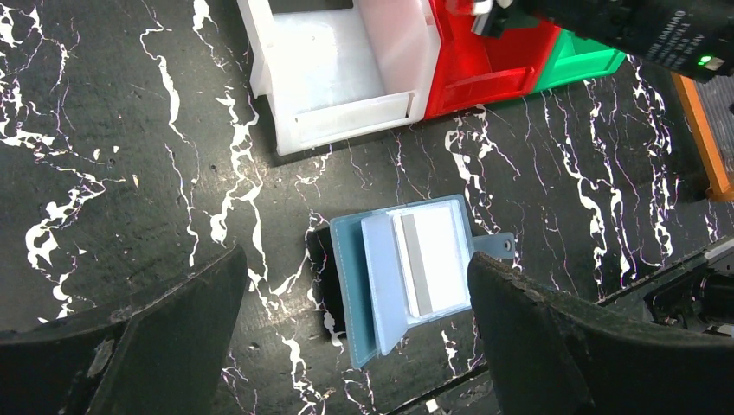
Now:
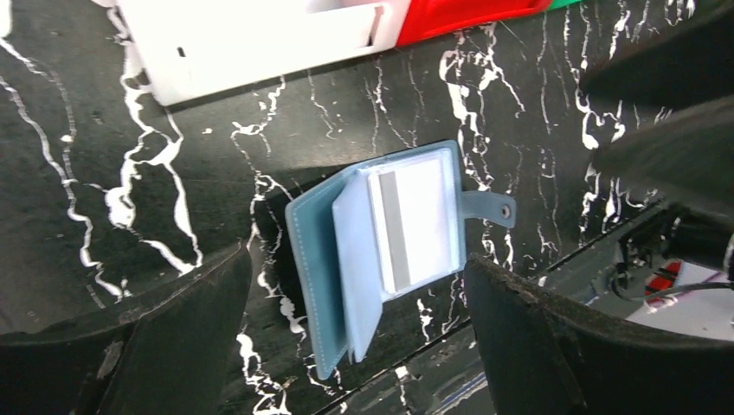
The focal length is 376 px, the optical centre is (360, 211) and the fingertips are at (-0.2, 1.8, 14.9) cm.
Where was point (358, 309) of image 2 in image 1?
[384, 317]
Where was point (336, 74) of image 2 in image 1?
[367, 145]
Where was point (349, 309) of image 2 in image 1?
[376, 317]
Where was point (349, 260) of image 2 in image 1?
[375, 273]
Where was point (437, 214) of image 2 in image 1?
[451, 252]
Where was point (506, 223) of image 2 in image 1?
[508, 255]
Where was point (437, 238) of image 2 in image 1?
[453, 272]
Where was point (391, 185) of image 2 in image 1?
[411, 225]
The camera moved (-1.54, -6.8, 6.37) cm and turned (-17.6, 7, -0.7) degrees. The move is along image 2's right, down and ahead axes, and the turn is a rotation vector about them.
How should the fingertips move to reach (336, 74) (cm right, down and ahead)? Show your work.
In image 1: (367, 145)
Lens distortion: small
Without the rotation = (367, 145) rotated by (17.6, -7, 0.7) degrees = (320, 14)
Disparity in y = 14 - 74 = -60 px
Pixels from centre = 14 - 211 = -197 px
Depth = (focal length * move down - pixels from centre * move ahead) / disparity = (376 * (-6.8) - (-197) * 6.37) / (-60) = (-2556.8 - (-1254.89)) / (-60) = -1301.91 / (-60) = 21.7 cm
Right of the camera = (x - centre x) * depth / focal length = (336 - 360) * 21.7 / 376 = -1.4 cm
Down from the camera = (y - centre y) * depth / focal length = (74 - 211) * 21.7 / 376 = -7.9 cm
Offset = (right, down, depth) - fingertips = (-1.4, -7.9, 21.7) - (-0.2, 1.8, 14.9) = (-1.2, -9.7, 6.8) cm
Between the fingers? no
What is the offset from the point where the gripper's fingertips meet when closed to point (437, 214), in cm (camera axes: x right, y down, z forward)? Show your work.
In image 1: (451, 252)
Lens distortion: small
Without the rotation = (451, 252) rotated by (17.6, -7, 0.7) degrees = (404, 136)
Disparity in y = 136 - 214 = -78 px
Pixels from centre = 136 - 211 = -75 px
Depth = (focal length * move down - pixels from centre * move ahead) / disparity = (376 * (-6.8) - (-75) * 6.37) / (-78) = (-2556.8 - (-477.75)) / (-78) = -2079.05 / (-78) = 26.7 cm
Right of the camera = (x - centre x) * depth / focal length = (437 - 360) * 26.7 / 376 = 5.5 cm
Down from the camera = (y - centre y) * depth / focal length = (214 - 211) * 26.7 / 376 = 0.2 cm
Offset = (right, down, depth) - fingertips = (5.5, 0.2, 26.7) - (-0.2, 1.8, 14.9) = (5.7, -1.6, 11.8) cm
Between the fingers? no
